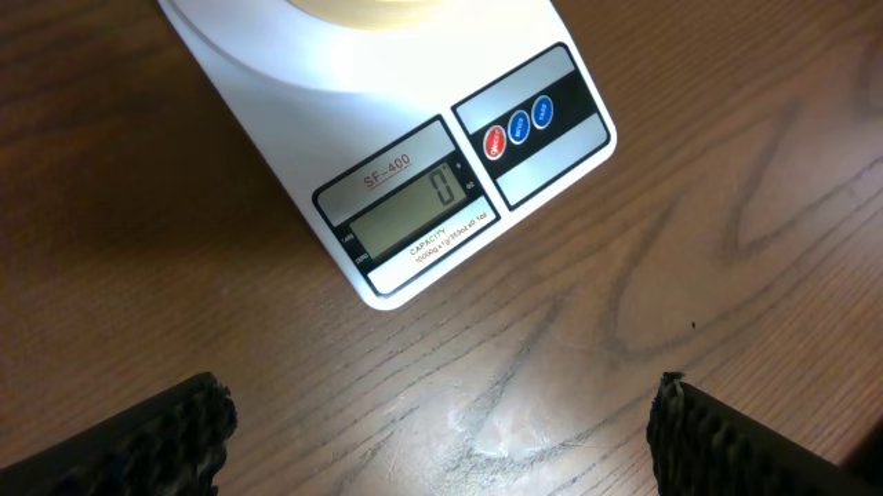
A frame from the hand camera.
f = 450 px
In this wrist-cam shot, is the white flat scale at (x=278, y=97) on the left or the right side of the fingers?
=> left
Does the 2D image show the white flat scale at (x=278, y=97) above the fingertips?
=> yes
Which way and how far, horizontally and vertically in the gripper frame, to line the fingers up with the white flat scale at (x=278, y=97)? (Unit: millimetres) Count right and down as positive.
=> [-68, -48]
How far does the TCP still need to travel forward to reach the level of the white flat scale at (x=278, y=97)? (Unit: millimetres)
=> 119
